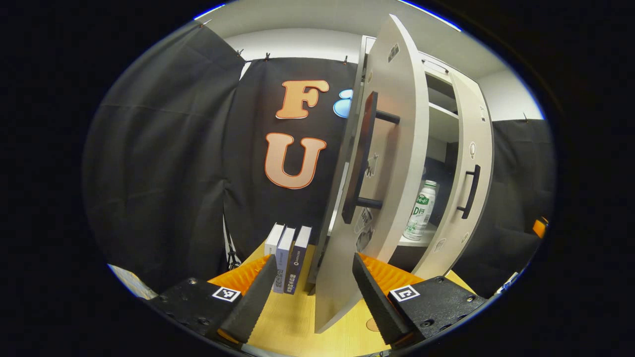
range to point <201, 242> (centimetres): 59
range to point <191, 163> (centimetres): 54
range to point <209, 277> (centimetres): 59
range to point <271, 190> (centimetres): 82
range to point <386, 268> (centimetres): 10
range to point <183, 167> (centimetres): 50
